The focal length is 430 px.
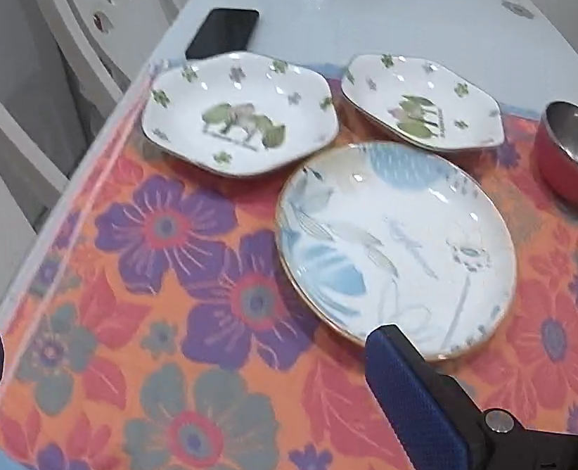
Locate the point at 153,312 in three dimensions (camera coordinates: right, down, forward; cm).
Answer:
(-9.4, 5.6, 29.2)

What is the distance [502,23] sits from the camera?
71.7 centimetres

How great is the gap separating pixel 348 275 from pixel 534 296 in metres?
0.17

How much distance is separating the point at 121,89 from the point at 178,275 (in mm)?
404

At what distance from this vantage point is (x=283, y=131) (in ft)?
1.37

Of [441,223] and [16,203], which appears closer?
[441,223]

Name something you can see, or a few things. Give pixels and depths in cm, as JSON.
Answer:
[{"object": "table", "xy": [361, 15], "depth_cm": 64.6}, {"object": "floral cloth", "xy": [221, 402], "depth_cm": 25.9}]

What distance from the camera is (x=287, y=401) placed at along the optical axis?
265 millimetres

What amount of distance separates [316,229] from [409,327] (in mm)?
106

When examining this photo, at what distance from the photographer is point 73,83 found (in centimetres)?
120.0

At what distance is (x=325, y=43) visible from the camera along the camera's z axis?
0.57 metres

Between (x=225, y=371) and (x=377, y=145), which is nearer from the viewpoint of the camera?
(x=225, y=371)

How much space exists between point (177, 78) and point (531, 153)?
0.41 m

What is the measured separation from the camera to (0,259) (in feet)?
1.24

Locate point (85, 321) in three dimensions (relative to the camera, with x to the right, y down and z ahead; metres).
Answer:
(-0.140, 0.064, 0.275)

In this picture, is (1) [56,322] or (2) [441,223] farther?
(2) [441,223]

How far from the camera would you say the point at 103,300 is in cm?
28.8

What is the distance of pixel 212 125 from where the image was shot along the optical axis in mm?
415
